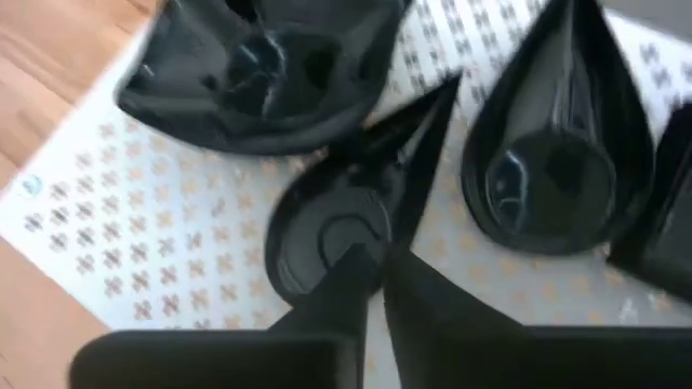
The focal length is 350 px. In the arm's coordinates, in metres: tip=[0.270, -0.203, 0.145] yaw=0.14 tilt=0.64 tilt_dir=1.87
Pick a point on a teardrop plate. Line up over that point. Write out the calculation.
Teardrop plate: pixel (323, 211)
Going straight down, the gripper lands at: (378, 263)
Offset right in the image ≈ -0.020 m
Offset up in the image ≈ 0.019 m
Image right, in the arm's axes = (cos(yaw), sin(yaw)) = (cos(0.14), sin(0.14)) = (0.990, 0.140)
Image up, in the arm's axes = (-sin(yaw), cos(yaw)) = (-0.140, 0.990)
Move = offset right · image right + offset up · image up = -0.020 · (0.990, 0.140) + 0.019 · (-0.140, 0.990) = (-0.022, 0.016) m
Goal = tip + move = (0.270, -0.203) + (-0.022, 0.016) = (0.248, -0.187) m
Distance to move = √((-0.022)² + 0.016²) = 0.027 m
Lined up before the move (within 0.02 m)? 0.027 ≥ 0.02, so no
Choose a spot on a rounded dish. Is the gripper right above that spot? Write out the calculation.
Rounded dish: pixel (260, 65)
Going straight down, the gripper lands at: (378, 263)
Offset right in the image ≈ -0.038 m
Offset up in the image ≈ 0.063 m
Image right, in the arm's axes = (cos(yaw), sin(yaw)) = (cos(0.14), sin(0.14)) = (0.990, 0.140)
Image up, in the arm's axes = (-sin(yaw), cos(yaw)) = (-0.140, 0.990)
Move = offset right · image right + offset up · image up = -0.038 · (0.990, 0.140) + 0.063 · (-0.140, 0.990) = (-0.046, 0.057) m
Goal = tip + move = (0.270, -0.203) + (-0.046, 0.057) = (0.224, -0.146) m
Distance to move = √((-0.046)² + 0.057²) = 0.073 m
Lined up (within 0.02 m)? 0.073 ≥ 0.02, so no
